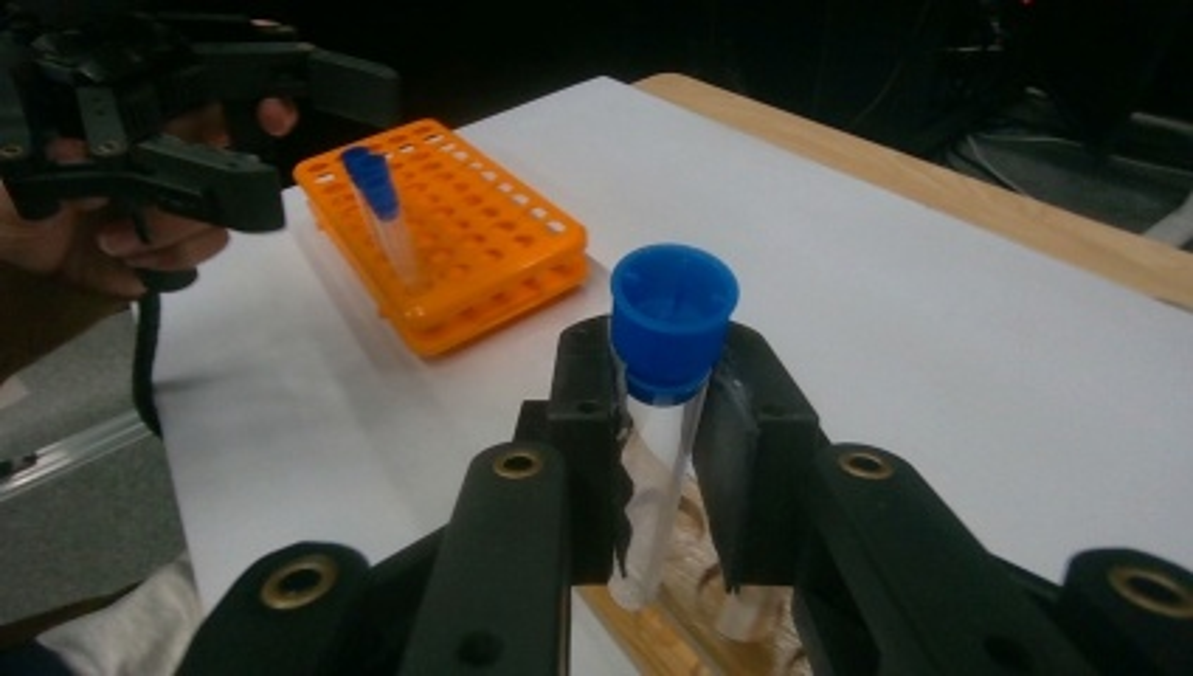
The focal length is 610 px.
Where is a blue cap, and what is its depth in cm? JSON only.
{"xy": [673, 283], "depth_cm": 7.1}
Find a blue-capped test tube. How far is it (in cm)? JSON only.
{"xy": [367, 164], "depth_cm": 30.5}
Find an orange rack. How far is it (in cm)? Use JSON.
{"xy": [499, 243], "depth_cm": 37.2}
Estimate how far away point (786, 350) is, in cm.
34.9
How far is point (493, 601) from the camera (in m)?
0.047
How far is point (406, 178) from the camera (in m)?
0.457
